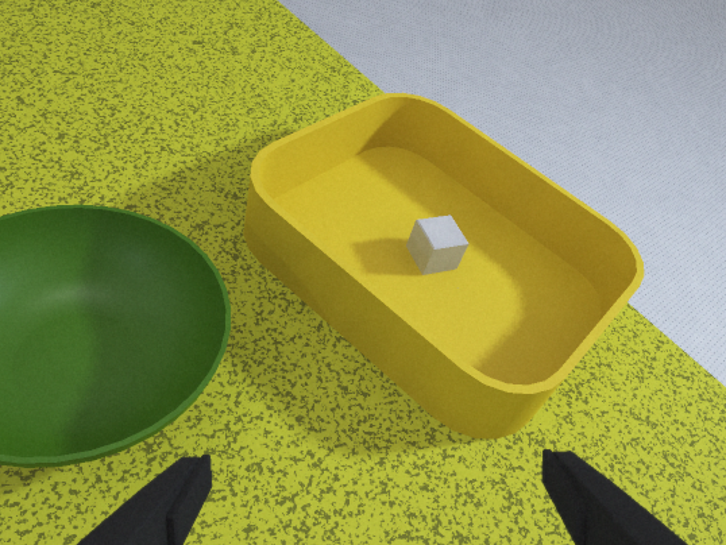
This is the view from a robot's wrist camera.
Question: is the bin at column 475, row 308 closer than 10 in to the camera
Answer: No.

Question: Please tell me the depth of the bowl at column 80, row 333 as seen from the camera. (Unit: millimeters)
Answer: Estimated at 400 mm.

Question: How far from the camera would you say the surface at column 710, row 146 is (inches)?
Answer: Its depth is about 96.6 in.

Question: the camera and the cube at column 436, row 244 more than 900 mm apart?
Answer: No.

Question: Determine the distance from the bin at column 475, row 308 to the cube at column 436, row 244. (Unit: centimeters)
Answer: Approximately 5.8 cm.

